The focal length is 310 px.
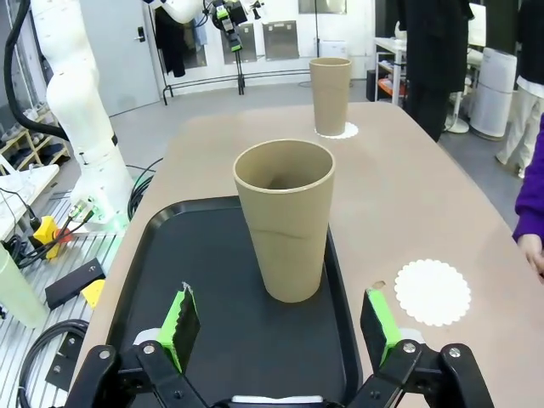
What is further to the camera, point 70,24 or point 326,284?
point 70,24

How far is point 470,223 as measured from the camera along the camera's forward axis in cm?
39.6

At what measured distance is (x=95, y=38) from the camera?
2.964m

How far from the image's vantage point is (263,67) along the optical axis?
11.722 feet

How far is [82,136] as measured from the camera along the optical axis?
56.1 centimetres

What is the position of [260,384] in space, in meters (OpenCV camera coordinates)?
(-0.015, 0.160, 0.255)

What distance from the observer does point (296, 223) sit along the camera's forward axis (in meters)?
0.240

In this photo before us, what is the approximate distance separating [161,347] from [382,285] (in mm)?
293

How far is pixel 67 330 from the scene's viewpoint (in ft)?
1.458

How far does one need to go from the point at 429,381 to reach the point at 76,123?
0.688 metres

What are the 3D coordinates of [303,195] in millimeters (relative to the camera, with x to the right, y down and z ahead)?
(19, -11, 222)

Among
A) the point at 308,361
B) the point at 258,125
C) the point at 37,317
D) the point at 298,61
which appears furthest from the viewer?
the point at 298,61

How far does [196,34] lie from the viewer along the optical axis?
310.0 centimetres

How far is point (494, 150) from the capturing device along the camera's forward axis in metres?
2.223

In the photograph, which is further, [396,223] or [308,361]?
[396,223]

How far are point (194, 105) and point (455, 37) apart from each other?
2.822m

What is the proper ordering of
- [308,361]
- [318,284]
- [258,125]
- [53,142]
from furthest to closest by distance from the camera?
1. [53,142]
2. [258,125]
3. [318,284]
4. [308,361]

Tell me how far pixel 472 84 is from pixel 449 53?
1378 millimetres

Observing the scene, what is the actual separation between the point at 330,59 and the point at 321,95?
3.55 inches

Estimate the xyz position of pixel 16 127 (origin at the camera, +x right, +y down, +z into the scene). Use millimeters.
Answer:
(-2466, -802, 2091)

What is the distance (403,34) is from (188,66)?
251.2cm

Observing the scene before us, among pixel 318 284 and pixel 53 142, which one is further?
pixel 53 142

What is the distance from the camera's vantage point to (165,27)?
2.963 m
